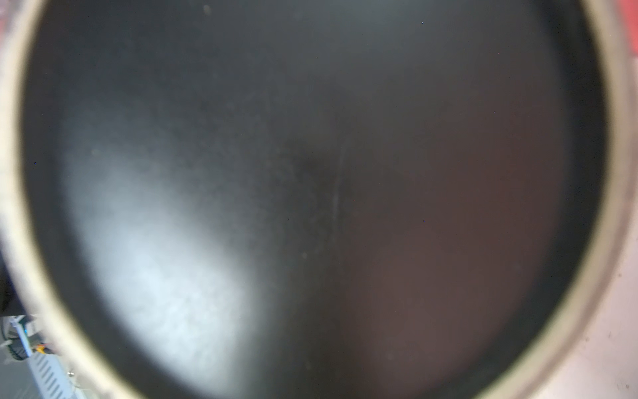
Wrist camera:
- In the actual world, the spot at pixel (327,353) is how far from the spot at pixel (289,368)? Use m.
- about 0.013m
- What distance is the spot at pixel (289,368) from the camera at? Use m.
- about 0.065m
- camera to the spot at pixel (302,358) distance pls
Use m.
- about 0.071m
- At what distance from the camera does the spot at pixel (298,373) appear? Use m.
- about 0.063m
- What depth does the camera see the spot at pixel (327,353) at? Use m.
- about 0.070m
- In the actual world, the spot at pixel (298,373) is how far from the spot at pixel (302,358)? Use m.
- about 0.007m
